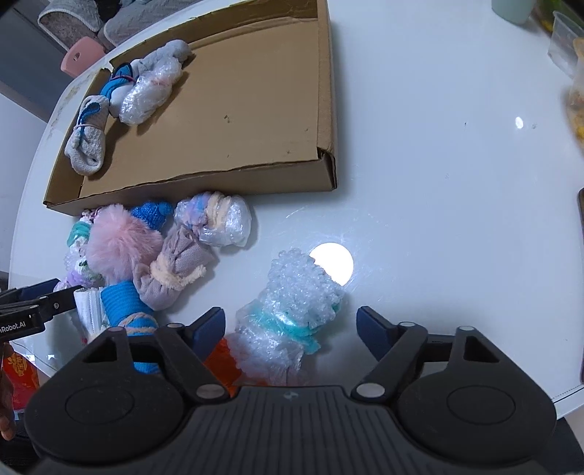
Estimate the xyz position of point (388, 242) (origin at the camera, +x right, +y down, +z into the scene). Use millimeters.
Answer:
(62, -9, 171)

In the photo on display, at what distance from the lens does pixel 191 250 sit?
179 millimetres

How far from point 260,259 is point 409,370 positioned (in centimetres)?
13.7

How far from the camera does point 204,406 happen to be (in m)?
0.051

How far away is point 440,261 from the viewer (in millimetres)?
162

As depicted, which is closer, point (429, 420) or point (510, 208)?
point (429, 420)

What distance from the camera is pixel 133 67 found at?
21.0cm

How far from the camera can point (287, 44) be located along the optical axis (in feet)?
0.673

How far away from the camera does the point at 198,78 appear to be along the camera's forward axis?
0.223 meters

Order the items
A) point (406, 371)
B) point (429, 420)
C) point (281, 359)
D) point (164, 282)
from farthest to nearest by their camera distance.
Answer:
point (164, 282), point (281, 359), point (406, 371), point (429, 420)

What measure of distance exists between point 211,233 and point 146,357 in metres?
0.110

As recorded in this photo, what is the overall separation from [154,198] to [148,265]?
5.6 cm

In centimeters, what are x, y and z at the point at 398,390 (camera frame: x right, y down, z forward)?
(2.7, 3.5, 6.0)

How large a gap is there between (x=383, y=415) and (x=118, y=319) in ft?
0.603

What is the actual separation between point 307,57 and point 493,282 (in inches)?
9.32

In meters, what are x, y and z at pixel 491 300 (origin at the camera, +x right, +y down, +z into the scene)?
(0.132, 0.031, 0.146)

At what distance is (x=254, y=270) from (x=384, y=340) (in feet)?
0.363

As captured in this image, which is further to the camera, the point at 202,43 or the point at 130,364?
the point at 202,43

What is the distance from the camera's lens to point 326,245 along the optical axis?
18.0cm

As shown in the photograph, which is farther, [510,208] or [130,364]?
[510,208]

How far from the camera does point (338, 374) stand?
0.162 m

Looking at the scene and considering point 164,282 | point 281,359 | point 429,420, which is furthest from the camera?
point 164,282

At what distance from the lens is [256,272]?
0.187m
